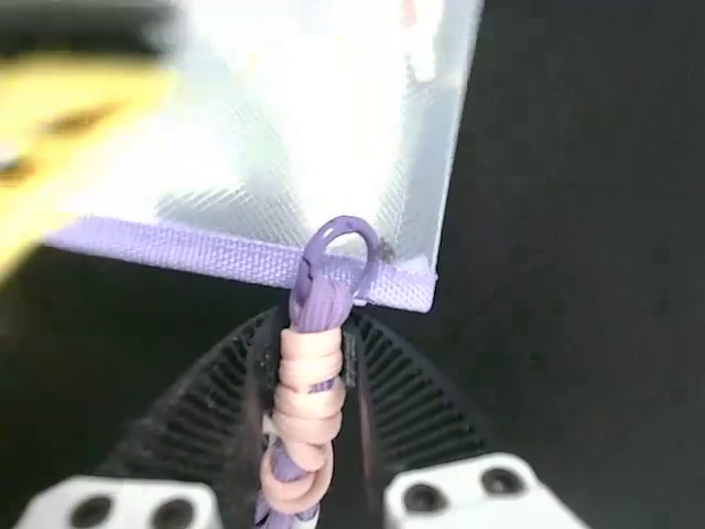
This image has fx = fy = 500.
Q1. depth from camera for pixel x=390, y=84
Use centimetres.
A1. 18.0 cm

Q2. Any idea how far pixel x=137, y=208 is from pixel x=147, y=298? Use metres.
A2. 0.032 m

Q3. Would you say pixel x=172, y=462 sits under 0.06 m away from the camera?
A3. nope

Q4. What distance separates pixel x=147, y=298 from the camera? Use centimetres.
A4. 17.1 cm

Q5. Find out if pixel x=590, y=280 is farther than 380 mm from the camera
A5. nope

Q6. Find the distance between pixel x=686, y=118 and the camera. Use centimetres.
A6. 22.4 cm

